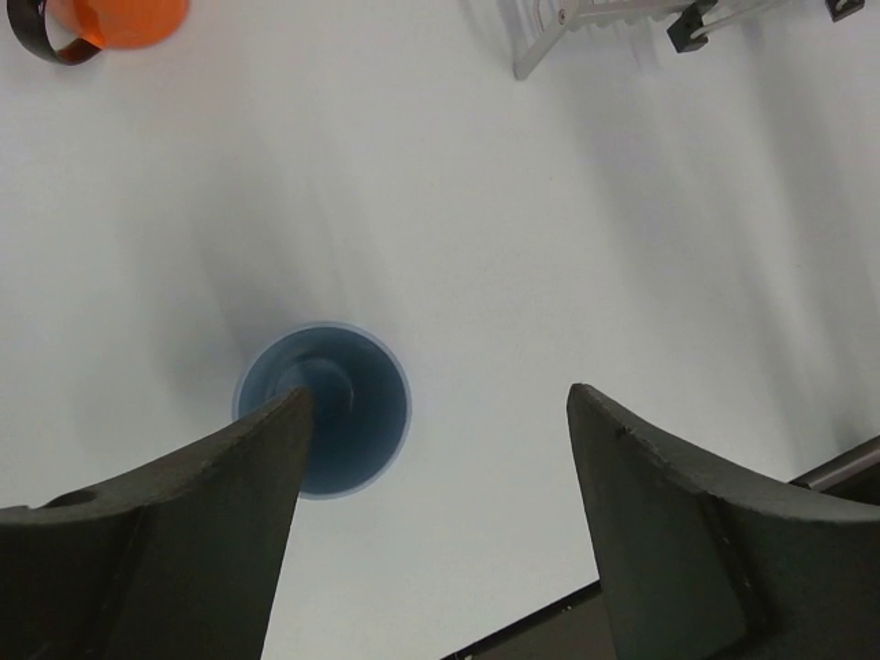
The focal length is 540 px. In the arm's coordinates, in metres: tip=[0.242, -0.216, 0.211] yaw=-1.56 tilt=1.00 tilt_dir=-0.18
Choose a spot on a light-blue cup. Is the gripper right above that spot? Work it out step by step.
Light-blue cup: pixel (355, 381)
Where the gripper would land: (358, 392)
Gap right in the picture ~ -0.001 m
Gap up in the picture ~ 0.006 m
Picture right, in the arm's axes = (cos(yaw), sin(yaw)) = (cos(-1.56), sin(-1.56)) = (0.011, -1.000)
Picture up, in the arm's axes = (-sin(yaw), cos(yaw)) = (1.000, 0.011)
Move = gap right * picture right + gap up * picture up = -0.001 * (0.011, -1.000) + 0.006 * (1.000, 0.011) = (0.006, 0.001) m
Target = tip + move = (0.242, -0.216) + (0.006, 0.001) = (0.248, -0.215) m
Length of the move = sqrt(0.006**2 + 0.001**2) = 0.006 m
Lined up (within 0.02 m)? 0.006 < 0.02, so yes
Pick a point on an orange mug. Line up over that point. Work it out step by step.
Orange mug: pixel (102, 24)
Where the gripper would land: (358, 392)
Gap right in the picture ~ -0.142 m
Gap up in the picture ~ 0.202 m
Picture right, in the arm's axes = (cos(yaw), sin(yaw)) = (cos(-1.56), sin(-1.56)) = (0.011, -1.000)
Picture up, in the arm's axes = (-sin(yaw), cos(yaw)) = (1.000, 0.011)
Move = gap right * picture right + gap up * picture up = -0.142 * (0.011, -1.000) + 0.202 * (1.000, 0.011) = (0.200, 0.144) m
Target = tip + move = (0.242, -0.216) + (0.200, 0.144) = (0.442, -0.072) m
Length of the move = sqrt(0.200**2 + 0.144**2) = 0.246 m
Already lined up (within 0.02 m)? 0.246 >= 0.02, so no
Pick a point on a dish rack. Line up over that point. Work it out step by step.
Dish rack: pixel (689, 33)
Where the gripper would land: (358, 392)
Gap right in the picture ~ 0.220 m
Gap up in the picture ~ 0.242 m
Picture right, in the arm's axes = (cos(yaw), sin(yaw)) = (cos(-1.56), sin(-1.56)) = (0.011, -1.000)
Picture up, in the arm's axes = (-sin(yaw), cos(yaw)) = (1.000, 0.011)
Move = gap right * picture right + gap up * picture up = 0.220 * (0.011, -1.000) + 0.242 * (1.000, 0.011) = (0.244, -0.217) m
Target = tip + move = (0.242, -0.216) + (0.244, -0.217) = (0.486, -0.433) m
Length of the move = sqrt(0.244**2 + (-0.217)**2) = 0.327 m
Already lined up (within 0.02 m)? 0.327 >= 0.02, so no
